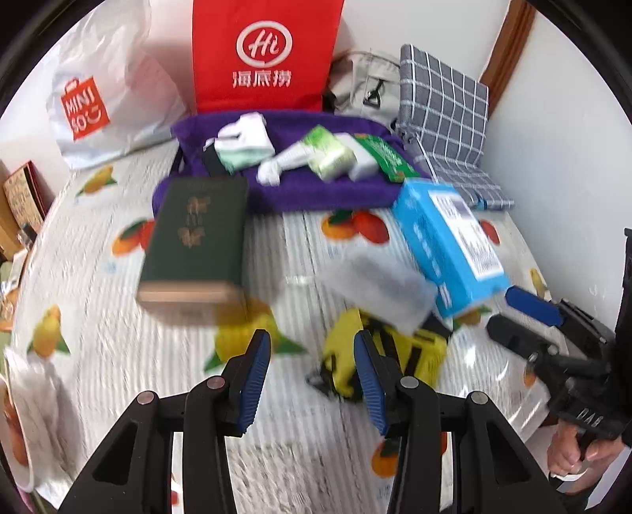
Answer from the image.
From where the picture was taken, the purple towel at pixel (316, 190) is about 24.6 cm away.
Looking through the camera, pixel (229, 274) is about 15.0 cm away.
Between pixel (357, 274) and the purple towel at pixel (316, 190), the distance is 9.8 cm.
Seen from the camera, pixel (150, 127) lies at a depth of 26.3 cm.
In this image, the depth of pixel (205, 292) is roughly 14.2 cm.
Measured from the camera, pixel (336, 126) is 36.6 cm away.
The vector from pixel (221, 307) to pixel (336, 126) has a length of 36.5 cm.
